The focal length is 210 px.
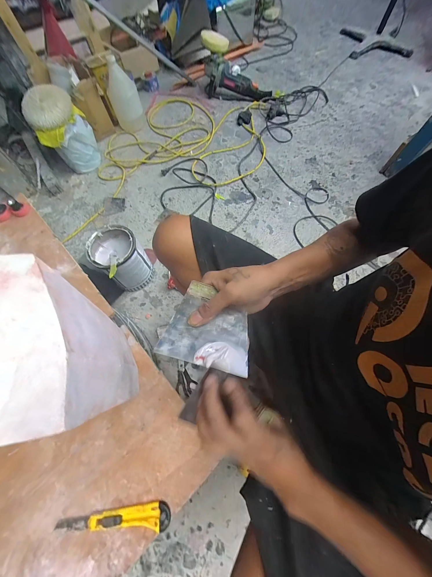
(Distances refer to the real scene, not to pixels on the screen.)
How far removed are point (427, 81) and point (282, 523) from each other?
232.5 centimetres

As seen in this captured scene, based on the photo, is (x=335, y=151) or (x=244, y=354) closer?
(x=244, y=354)

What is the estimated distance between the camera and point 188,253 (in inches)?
14.74

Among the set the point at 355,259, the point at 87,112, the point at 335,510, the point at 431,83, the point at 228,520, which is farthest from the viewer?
the point at 431,83

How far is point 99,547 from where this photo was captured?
0.368 meters

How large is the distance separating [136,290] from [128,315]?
0.102 metres

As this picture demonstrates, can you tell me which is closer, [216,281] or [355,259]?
[216,281]

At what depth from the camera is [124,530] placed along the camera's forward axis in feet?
1.231

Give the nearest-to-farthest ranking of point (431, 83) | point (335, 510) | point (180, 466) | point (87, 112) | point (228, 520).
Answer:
point (335, 510) < point (180, 466) < point (228, 520) < point (87, 112) < point (431, 83)

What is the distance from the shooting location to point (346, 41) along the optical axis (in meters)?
1.622

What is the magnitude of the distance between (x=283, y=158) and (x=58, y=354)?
1245 mm

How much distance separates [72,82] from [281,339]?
4.441ft

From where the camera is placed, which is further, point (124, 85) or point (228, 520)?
point (124, 85)

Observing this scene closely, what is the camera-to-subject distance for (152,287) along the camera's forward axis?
33.19 inches

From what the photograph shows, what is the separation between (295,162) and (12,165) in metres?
1.305

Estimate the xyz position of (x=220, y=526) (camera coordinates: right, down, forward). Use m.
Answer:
(0.012, 0.649, 0.574)

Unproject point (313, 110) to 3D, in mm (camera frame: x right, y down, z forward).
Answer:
(571, -1045, 1236)

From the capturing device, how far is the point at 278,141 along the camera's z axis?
3.652 feet

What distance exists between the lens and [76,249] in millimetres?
928

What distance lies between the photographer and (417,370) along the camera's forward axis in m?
0.208

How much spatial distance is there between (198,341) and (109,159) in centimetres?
120.1

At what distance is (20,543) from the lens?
1.231ft

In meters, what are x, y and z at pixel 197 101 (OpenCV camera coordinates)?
(-0.111, -1.124, 1.267)
